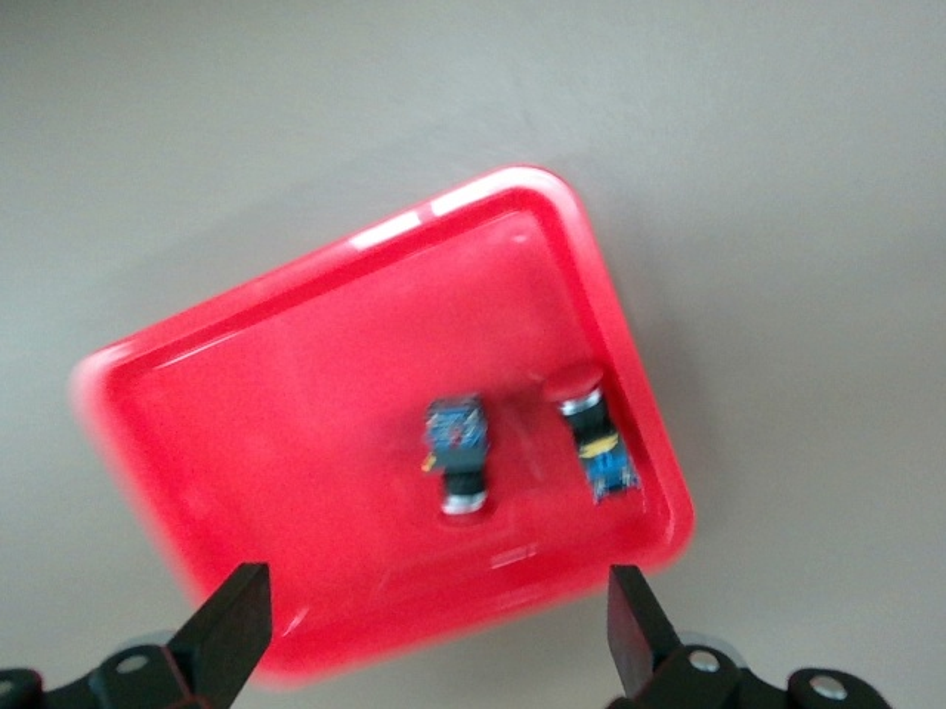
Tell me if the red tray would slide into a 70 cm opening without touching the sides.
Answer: yes
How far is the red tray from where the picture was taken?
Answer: roughly 38.9 cm
